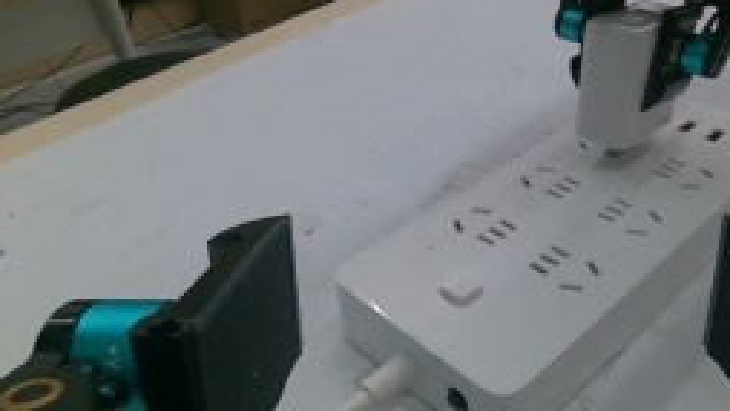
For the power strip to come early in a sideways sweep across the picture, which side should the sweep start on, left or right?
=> right
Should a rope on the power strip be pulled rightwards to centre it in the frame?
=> no
